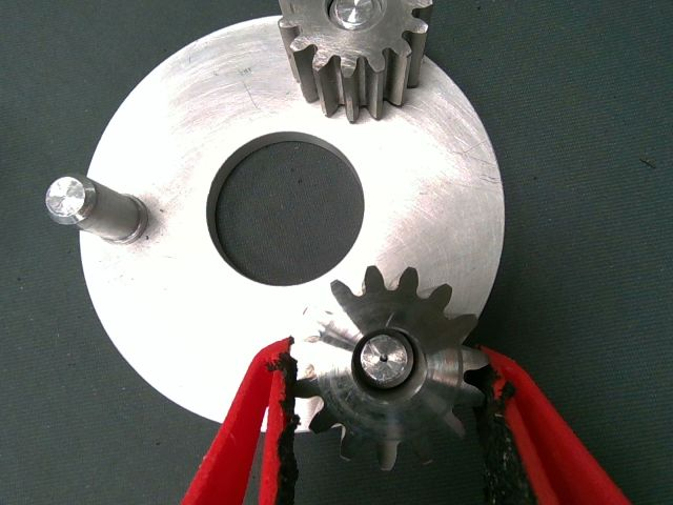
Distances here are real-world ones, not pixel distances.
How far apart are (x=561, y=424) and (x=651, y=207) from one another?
0.315ft

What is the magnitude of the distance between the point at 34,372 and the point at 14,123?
0.291 ft

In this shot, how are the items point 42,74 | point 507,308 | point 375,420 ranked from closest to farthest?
point 375,420 → point 507,308 → point 42,74

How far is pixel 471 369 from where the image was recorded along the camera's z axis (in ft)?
0.28

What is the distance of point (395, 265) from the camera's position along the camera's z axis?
4.88 inches

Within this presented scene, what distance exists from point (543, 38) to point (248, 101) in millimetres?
104

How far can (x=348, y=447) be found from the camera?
8.1 centimetres

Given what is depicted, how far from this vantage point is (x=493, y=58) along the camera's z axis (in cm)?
14.0

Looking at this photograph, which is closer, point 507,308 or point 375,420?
point 375,420

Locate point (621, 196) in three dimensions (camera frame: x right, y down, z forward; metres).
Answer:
(0.090, -0.020, 0.130)

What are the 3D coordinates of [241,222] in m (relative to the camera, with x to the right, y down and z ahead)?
(-0.034, -0.011, 0.135)

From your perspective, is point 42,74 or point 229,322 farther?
point 42,74

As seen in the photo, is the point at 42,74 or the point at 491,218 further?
the point at 42,74

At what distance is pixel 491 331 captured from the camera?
0.414 feet

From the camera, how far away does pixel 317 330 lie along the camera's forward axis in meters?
0.09

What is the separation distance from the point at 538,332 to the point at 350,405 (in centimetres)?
7.5

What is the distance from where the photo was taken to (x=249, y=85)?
0.13 meters

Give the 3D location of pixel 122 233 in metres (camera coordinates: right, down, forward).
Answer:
(-0.067, -0.007, 0.123)

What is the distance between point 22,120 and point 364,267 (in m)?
0.13

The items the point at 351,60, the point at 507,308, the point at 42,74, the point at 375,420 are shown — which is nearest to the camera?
the point at 375,420

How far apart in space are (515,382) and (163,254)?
0.345 feet

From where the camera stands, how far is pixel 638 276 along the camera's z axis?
12.6cm

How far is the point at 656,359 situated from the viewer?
12.2 cm
